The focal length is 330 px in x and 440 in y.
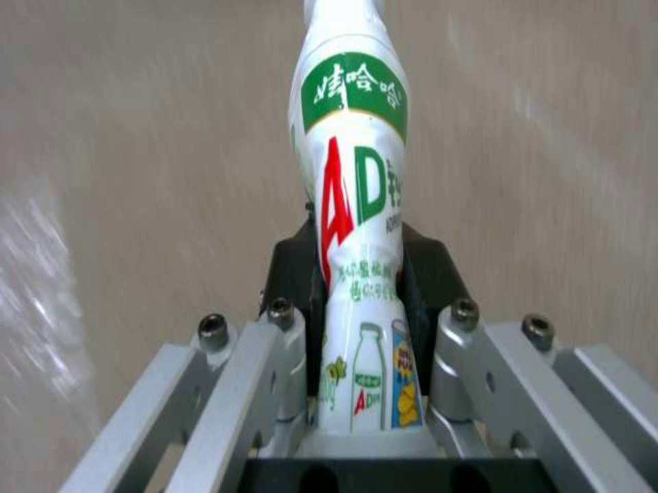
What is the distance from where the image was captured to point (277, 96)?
27.8 cm

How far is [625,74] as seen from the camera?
31.7cm

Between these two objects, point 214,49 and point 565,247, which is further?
point 214,49

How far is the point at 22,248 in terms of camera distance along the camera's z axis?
25.6cm

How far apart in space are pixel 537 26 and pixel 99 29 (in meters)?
0.44

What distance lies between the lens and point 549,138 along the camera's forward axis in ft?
0.88

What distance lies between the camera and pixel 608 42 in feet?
1.13

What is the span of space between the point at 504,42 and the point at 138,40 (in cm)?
35.0

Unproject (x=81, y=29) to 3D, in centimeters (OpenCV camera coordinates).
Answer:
(-23.1, -15.4, 30.9)

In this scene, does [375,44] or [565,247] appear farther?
[565,247]

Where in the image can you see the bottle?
(353,198)

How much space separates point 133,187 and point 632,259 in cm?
37.1

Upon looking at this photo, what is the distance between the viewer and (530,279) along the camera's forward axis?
0.21 meters

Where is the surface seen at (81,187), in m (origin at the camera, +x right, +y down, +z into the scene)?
(-0.206, -0.039, 0.275)

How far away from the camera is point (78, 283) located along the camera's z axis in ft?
0.83

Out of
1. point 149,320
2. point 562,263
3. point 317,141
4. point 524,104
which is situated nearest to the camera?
point 317,141

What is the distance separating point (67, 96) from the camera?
0.877 ft

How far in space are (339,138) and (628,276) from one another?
0.22 meters
